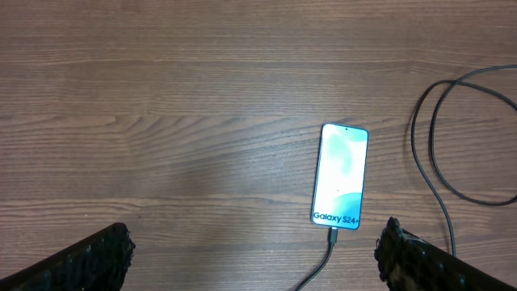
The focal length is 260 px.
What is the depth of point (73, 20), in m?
0.407
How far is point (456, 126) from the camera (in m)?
0.445
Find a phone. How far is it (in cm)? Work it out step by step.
Position in the image: (343, 145)
Edges: (335, 226), (345, 125)
Size in the image = √((345 - 335)² + (226 - 125)²) = 101 px
Actual size ≈ 15.8 cm
Distance = focal length × actual size / size in the image = 260 × 15.8 / 101 = 40.7 cm
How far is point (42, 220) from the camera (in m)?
0.367
